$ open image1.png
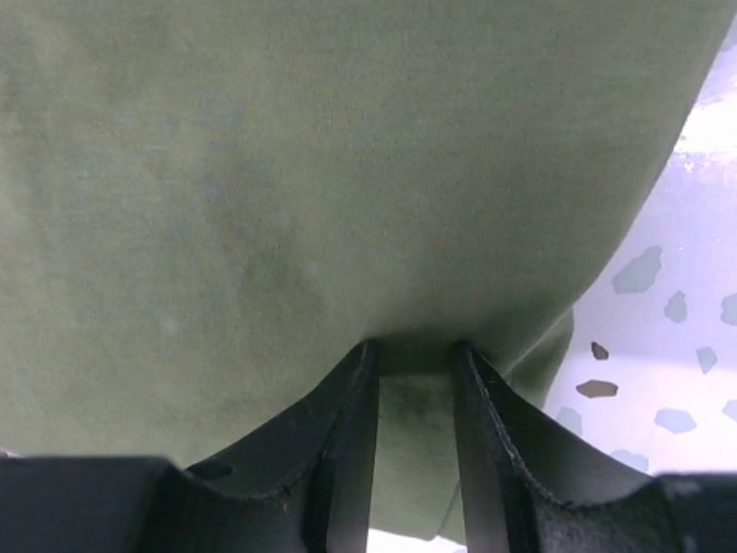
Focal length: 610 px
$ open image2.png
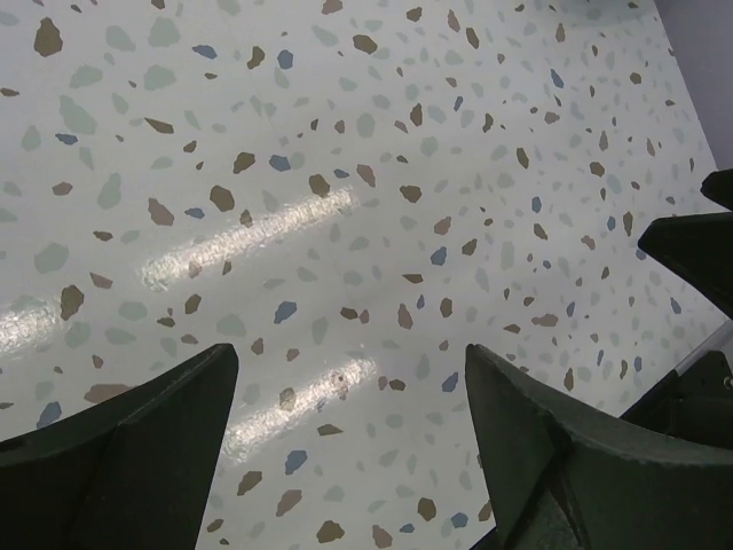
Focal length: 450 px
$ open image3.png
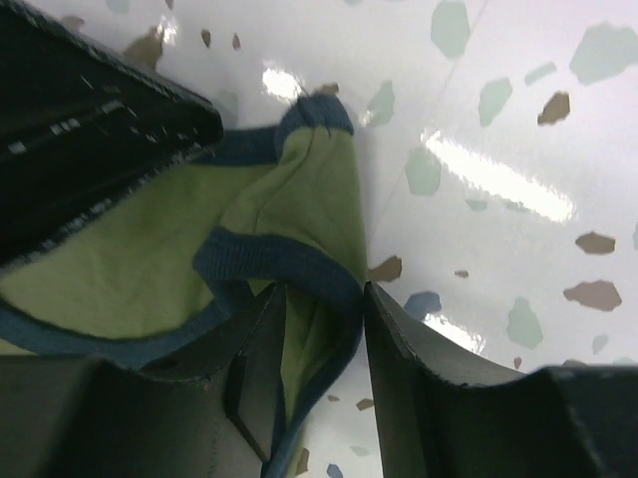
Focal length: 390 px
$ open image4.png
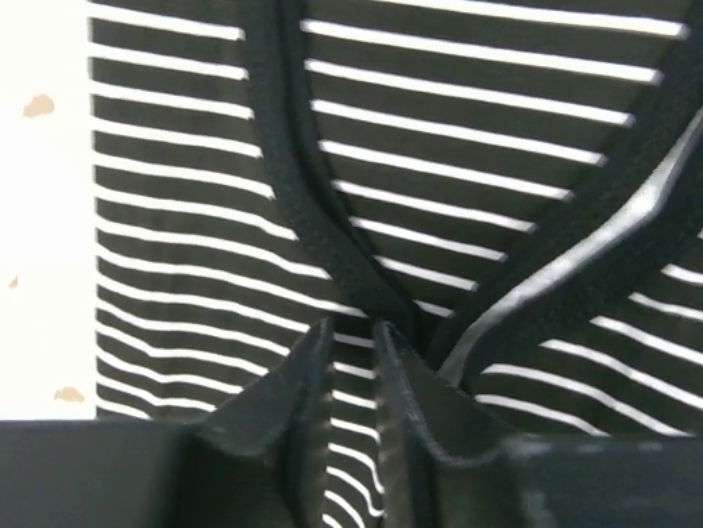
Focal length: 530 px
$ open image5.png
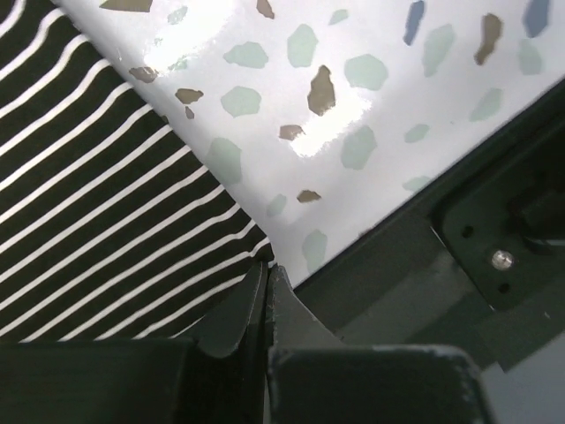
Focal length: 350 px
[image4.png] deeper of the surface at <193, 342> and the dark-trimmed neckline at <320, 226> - The surface at <193, 342>
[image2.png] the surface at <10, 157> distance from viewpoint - 25.8cm
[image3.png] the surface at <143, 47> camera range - 15.0cm
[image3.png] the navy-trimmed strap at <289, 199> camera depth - 13.5cm
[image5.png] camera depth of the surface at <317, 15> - 13.3cm
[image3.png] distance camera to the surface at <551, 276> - 15.1cm
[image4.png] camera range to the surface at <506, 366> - 14.2cm
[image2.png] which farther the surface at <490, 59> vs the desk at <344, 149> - The surface at <490, 59>
